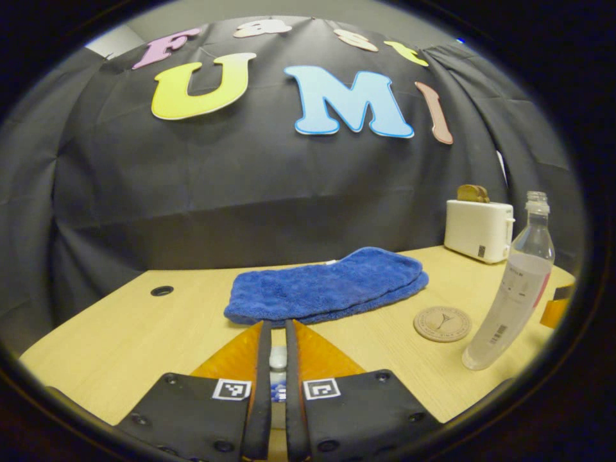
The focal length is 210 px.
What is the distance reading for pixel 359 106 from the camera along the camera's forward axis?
50.3 centimetres

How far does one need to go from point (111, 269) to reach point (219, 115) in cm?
64.1

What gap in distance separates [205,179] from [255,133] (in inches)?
7.55

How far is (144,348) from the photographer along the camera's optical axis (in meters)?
0.167

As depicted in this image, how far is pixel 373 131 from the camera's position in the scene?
520 mm

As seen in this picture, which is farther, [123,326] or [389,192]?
[389,192]

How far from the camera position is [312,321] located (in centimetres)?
27.2

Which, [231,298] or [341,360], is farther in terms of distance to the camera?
[231,298]

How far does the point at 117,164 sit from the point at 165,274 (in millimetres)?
410

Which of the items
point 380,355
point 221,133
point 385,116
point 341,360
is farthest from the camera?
point 385,116

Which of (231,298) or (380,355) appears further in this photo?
(231,298)

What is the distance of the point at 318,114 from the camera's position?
0.495 metres

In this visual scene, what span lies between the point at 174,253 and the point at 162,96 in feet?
1.863

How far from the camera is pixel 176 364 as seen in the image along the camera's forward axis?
0.158 m

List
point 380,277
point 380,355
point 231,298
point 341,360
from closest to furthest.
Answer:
point 341,360 → point 380,355 → point 231,298 → point 380,277

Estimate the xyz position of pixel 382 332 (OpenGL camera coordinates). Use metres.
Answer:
(0.109, -0.156, -0.240)

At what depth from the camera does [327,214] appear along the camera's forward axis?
1.782ft

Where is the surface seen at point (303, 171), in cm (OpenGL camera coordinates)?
(-0.7, 17.5, -51.3)

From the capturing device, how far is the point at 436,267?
0.449 meters

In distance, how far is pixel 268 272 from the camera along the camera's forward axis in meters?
0.400

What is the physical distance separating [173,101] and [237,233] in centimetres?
50.2

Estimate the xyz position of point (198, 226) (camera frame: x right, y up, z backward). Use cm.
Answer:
(-28.5, 1.6, -48.2)

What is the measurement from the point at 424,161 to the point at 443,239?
0.306 m
